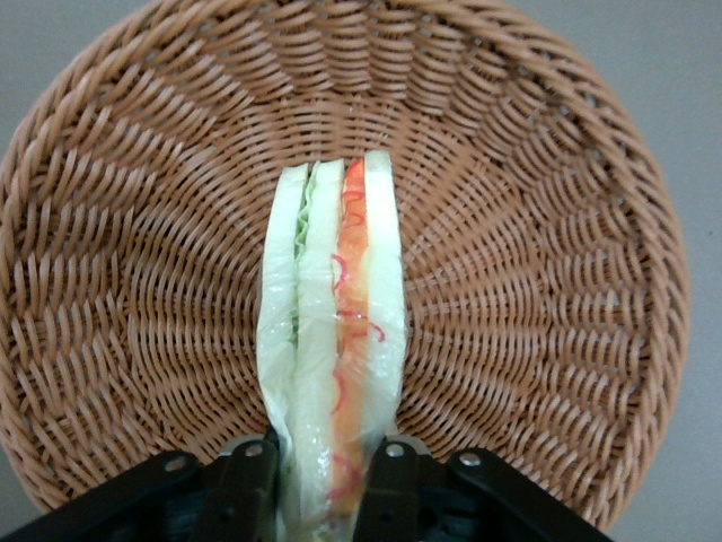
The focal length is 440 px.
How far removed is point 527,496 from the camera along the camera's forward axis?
9.8 centimetres

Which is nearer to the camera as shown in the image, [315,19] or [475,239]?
[315,19]

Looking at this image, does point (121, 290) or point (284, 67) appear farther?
point (121, 290)

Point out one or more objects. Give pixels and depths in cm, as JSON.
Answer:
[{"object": "round reddish-brown wicker basket", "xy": [124, 260], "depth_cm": 21.8}, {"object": "sandwich", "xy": [334, 361], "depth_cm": 13.3}]

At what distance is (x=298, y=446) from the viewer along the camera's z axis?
4.85 inches

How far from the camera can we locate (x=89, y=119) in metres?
0.17

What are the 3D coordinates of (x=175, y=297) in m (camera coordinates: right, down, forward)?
(-0.094, 0.010, 0.218)

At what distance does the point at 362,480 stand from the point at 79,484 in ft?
0.50

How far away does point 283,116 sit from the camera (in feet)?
0.68

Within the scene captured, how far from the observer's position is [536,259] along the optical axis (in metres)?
0.22

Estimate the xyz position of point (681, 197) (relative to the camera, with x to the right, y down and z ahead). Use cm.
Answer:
(16.7, -4.2, 22.9)

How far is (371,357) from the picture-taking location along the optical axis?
0.13 meters

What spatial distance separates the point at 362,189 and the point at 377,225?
0.67 inches

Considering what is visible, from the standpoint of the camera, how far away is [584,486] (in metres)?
0.19

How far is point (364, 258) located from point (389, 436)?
2.22 inches

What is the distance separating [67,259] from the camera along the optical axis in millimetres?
196

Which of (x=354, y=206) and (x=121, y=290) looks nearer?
(x=354, y=206)

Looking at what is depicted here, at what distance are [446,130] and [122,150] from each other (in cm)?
14.8
